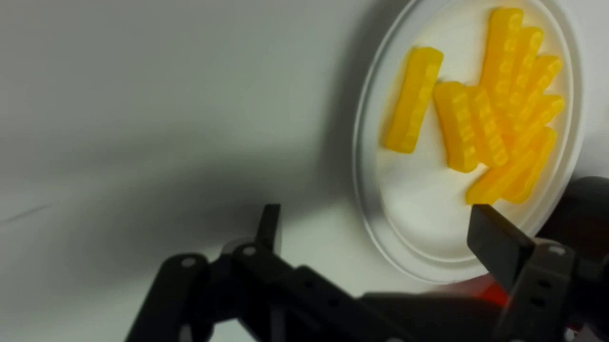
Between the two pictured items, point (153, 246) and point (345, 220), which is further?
point (345, 220)

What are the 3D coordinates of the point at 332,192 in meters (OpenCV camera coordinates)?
(0.014, 0.011, 0.179)

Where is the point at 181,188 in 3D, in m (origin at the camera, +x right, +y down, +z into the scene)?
(-0.052, 0.007, 0.145)

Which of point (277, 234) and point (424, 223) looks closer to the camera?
point (277, 234)

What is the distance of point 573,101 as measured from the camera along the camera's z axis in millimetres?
233

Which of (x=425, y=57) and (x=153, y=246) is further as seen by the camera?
(x=425, y=57)

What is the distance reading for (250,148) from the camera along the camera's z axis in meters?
0.154

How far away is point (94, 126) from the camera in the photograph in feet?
0.412

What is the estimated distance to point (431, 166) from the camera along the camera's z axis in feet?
0.670

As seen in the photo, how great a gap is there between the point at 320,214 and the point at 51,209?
11.3 cm

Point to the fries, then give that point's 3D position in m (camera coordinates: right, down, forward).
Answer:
[459, 128], at (0.082, -0.023, 0.187)

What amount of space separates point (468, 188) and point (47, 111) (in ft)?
0.722

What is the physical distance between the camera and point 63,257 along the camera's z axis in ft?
0.432

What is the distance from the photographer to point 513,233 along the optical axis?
0.431ft

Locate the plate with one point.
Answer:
(414,204)

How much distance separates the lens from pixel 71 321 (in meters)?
0.139

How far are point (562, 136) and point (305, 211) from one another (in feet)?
0.623

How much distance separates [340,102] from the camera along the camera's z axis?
0.550 ft

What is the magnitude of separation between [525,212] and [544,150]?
45 mm
